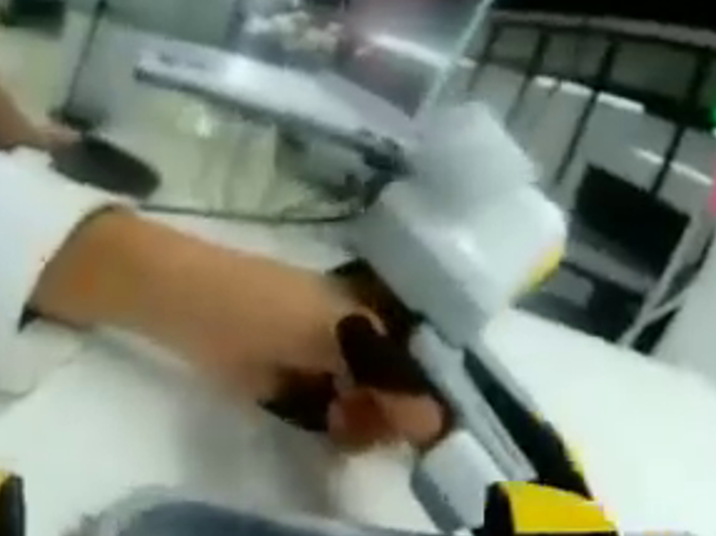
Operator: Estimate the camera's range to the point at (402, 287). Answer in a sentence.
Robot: The distance from the camera to the point at (402, 287) is 20.2 cm.
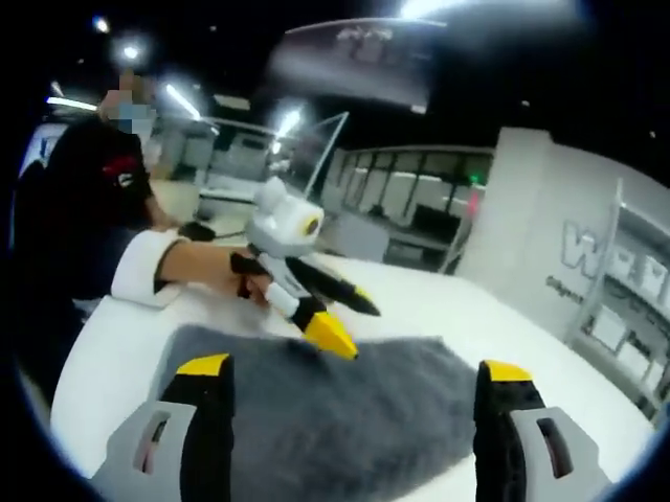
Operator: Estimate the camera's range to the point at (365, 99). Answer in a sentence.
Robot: The distance from the camera to the point at (365, 99) is 44.7 cm.
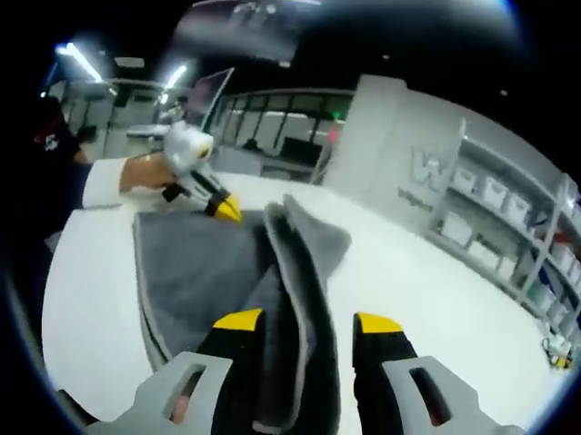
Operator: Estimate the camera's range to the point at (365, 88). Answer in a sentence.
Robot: The distance from the camera to the point at (365, 88) is 227.2 cm.
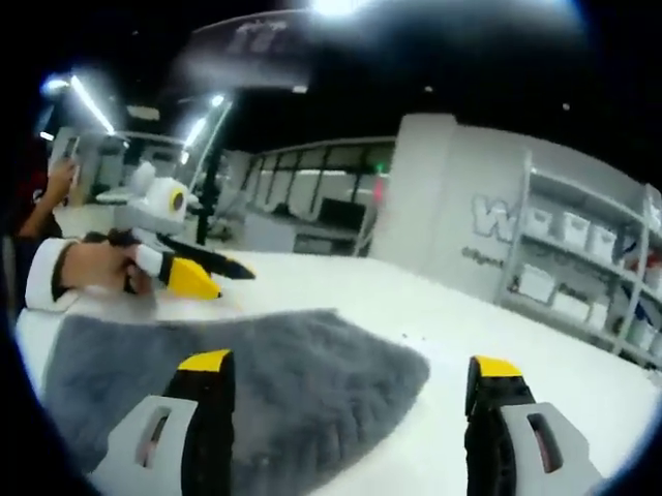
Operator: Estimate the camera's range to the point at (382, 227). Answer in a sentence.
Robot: The distance from the camera to the point at (382, 227) is 266.3 cm.
